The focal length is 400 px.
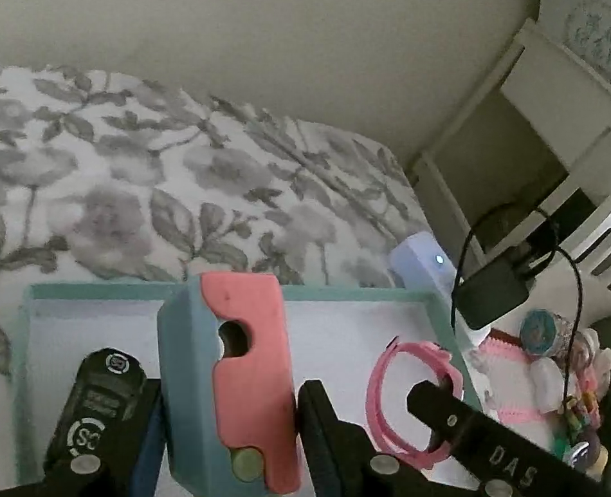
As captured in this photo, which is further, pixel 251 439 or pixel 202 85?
pixel 202 85

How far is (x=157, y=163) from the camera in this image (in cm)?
28.8

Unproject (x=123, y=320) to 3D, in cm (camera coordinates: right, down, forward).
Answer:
(-9.8, 3.9, 19.5)

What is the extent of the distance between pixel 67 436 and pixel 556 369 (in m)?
0.54

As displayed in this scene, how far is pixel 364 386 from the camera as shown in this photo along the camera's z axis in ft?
0.84

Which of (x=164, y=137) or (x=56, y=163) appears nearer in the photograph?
(x=56, y=163)

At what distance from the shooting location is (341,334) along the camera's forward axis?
10.70 inches

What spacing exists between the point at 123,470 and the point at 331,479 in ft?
0.16

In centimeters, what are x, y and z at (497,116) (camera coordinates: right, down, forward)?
(28.7, -19.5, 51.0)

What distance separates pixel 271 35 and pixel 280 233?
0.835 feet

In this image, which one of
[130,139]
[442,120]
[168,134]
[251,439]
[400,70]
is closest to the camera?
[251,439]

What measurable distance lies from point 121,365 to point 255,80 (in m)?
0.38

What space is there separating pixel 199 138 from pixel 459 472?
0.35 metres

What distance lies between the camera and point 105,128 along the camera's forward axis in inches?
11.19

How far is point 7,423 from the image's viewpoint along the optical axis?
13.3 centimetres

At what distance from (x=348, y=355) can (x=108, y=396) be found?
0.542 feet

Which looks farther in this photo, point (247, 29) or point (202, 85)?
point (202, 85)

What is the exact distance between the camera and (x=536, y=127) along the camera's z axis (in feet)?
1.40

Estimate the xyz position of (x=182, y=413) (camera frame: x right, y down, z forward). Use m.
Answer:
(-0.034, 0.047, 0.101)

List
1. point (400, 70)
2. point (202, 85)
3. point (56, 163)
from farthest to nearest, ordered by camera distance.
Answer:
1. point (400, 70)
2. point (202, 85)
3. point (56, 163)

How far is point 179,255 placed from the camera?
0.25 m

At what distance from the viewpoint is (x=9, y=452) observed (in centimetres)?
12.6

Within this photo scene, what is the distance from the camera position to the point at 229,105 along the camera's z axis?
39.2 centimetres
